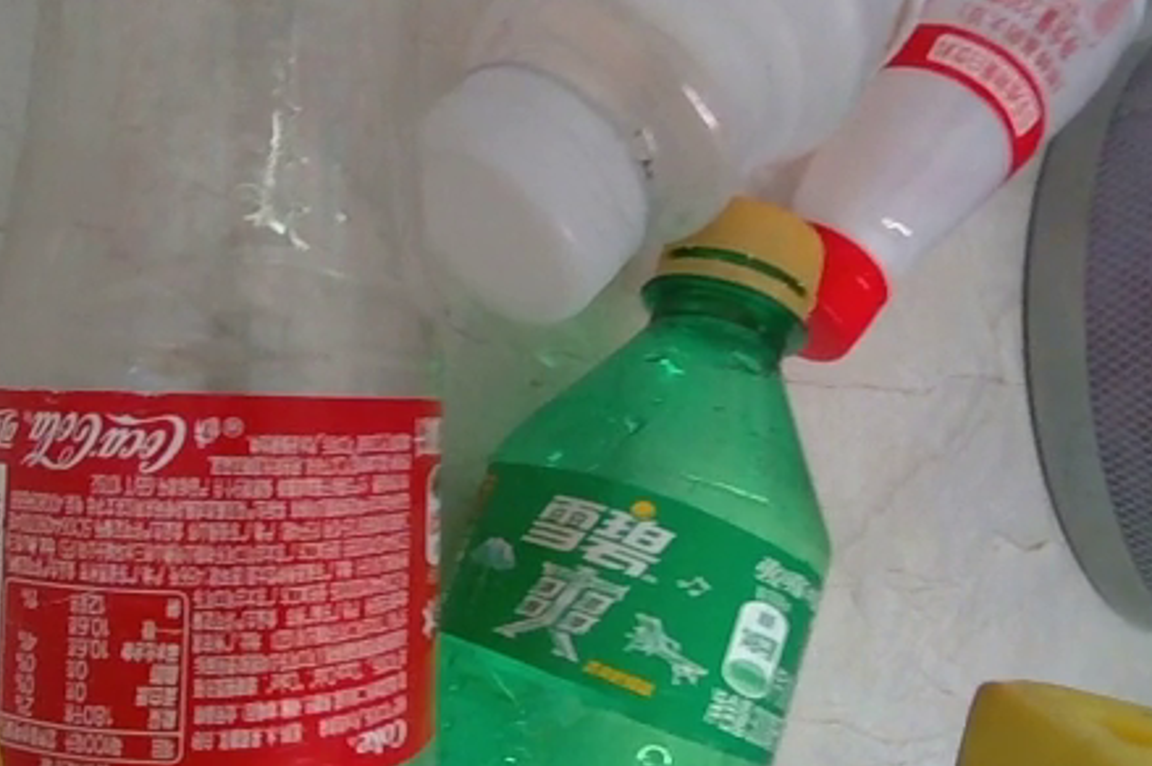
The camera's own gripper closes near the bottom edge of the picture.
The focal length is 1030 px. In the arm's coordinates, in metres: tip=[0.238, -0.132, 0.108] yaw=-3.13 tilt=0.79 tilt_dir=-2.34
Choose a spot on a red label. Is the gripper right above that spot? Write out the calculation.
Red label: pixel (200, 623)
Going straight down, the gripper lands at: (324, 678)
Error right in the picture ≈ -0.014 m
Error up in the picture ≈ 0.008 m
Picture right, in the arm's axes = (cos(yaw), sin(yaw)) = (cos(-3.13), sin(-3.13)) = (-1.000, -0.012)
Picture up, in the arm's axes = (-sin(yaw), cos(yaw)) = (0.012, -1.000)
Move = error right * picture right + error up * picture up = -0.014 * (-1.000, -0.012) + 0.008 * (0.012, -1.000) = (0.014, -0.008) m
New position = tip + move = (0.238, -0.132) + (0.014, -0.008) = (0.252, -0.140) m
Distance to move = sqrt(0.014^2 + (-0.008)^2) = 0.016 m
Lined up (within 0.02 m)? 0.016 < 0.02, so yes
